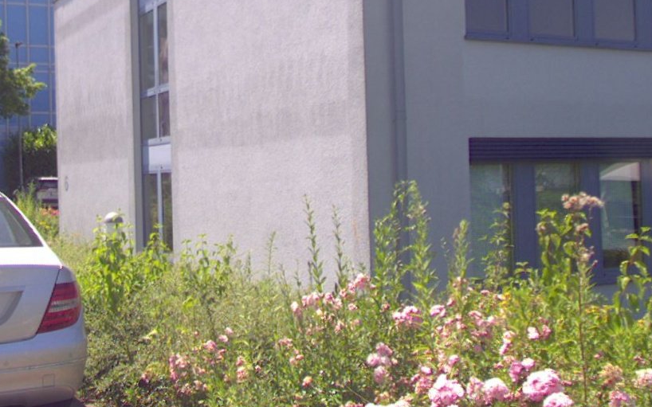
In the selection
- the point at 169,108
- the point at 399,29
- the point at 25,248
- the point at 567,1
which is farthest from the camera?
the point at 169,108

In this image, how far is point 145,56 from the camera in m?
16.1

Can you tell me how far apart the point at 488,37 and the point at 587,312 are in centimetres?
386

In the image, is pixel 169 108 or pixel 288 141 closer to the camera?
pixel 288 141

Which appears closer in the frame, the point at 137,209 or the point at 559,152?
the point at 559,152

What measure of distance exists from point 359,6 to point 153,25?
21.9 feet

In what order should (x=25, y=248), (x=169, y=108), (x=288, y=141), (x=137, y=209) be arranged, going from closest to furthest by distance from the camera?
(x=25, y=248) → (x=288, y=141) → (x=169, y=108) → (x=137, y=209)

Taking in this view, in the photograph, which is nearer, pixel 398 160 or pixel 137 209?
pixel 398 160

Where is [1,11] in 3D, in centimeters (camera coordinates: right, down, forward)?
(-1730, -1006, 3995)

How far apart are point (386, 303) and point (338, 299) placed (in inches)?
28.1

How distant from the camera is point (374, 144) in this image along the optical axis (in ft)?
31.9

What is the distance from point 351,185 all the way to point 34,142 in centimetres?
3163

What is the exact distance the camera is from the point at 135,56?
15930 mm

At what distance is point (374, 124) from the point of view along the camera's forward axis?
32.0 ft

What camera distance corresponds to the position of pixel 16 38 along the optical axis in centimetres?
4046

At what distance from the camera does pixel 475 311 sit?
34.9ft

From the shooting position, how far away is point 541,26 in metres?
11.8

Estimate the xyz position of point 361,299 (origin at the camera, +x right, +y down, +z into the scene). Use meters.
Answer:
(0.38, 1.11, 9.94)

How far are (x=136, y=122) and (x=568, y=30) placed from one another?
8.20 metres

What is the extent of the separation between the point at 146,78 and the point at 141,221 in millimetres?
2892

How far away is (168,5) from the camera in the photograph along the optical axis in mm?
14211

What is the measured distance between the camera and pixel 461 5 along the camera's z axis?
10550mm

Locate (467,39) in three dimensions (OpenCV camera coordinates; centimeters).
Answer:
(173, -202, 1058)
